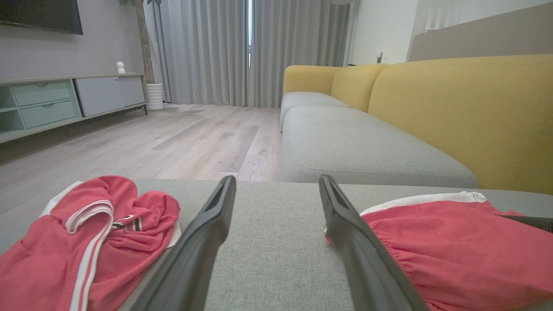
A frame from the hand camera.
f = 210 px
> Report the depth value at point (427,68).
96.4 centimeters
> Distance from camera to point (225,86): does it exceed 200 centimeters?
yes
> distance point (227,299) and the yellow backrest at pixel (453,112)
95.4 centimeters
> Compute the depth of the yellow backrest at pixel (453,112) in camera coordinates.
75.8 centimeters
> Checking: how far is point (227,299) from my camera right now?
19.1 centimeters
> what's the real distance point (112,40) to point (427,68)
319.0 centimeters
